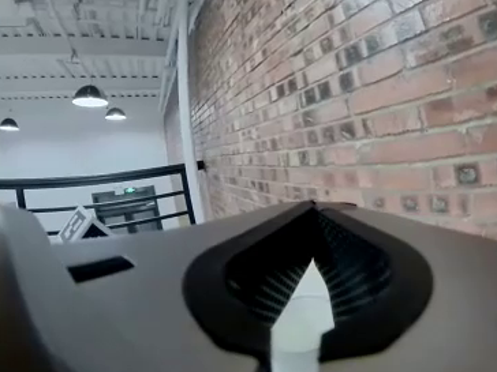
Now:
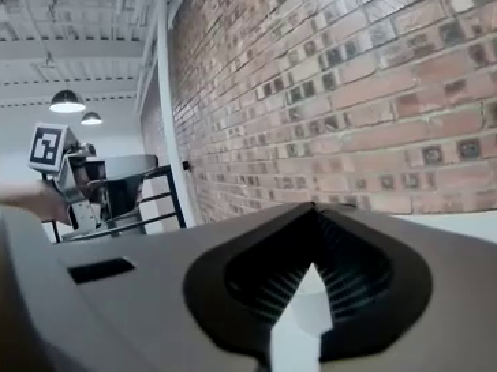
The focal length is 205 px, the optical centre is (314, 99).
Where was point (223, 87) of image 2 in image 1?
[238, 87]
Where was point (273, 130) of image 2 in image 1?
[285, 134]
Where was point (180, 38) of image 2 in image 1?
[201, 38]
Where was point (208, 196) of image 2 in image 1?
[220, 198]
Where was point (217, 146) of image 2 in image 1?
[231, 148]
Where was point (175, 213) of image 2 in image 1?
[187, 211]
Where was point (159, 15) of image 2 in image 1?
[180, 15]
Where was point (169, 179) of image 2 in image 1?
[183, 177]
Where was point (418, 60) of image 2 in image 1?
[453, 57]
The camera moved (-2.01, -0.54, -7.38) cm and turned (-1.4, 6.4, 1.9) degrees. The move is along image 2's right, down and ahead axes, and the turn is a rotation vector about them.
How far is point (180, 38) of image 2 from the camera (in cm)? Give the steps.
In image 1: (201, 38)
Lens distortion: too large to triangulate
Depth by eye ≈ 159.6 cm
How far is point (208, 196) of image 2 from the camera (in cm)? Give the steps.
In image 1: (220, 198)
Lens distortion: too large to triangulate
Depth by eye ≈ 138.2 cm
